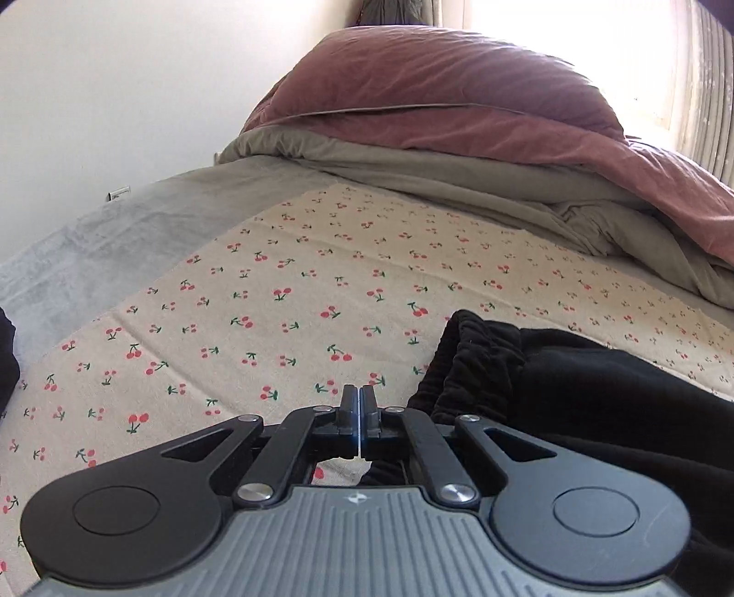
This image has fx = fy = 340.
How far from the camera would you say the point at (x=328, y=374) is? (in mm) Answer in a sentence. The distance between the lens and the point at (x=328, y=374) is 212 mm.
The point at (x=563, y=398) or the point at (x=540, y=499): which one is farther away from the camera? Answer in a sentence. As for the point at (x=563, y=398) and the point at (x=540, y=499), the farther away is the point at (x=563, y=398).
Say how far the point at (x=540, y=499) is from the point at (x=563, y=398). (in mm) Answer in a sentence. Measured in 3D, the distance from the point at (x=540, y=499) to the point at (x=563, y=398) is 115 mm.
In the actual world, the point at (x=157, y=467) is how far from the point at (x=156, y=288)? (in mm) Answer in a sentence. The Euclidean distance from the point at (x=157, y=467) to the point at (x=156, y=288) measures 257 mm.
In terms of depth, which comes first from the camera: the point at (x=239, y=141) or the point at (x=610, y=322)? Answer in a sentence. The nearer to the camera, of the point at (x=239, y=141) and the point at (x=610, y=322), is the point at (x=610, y=322).
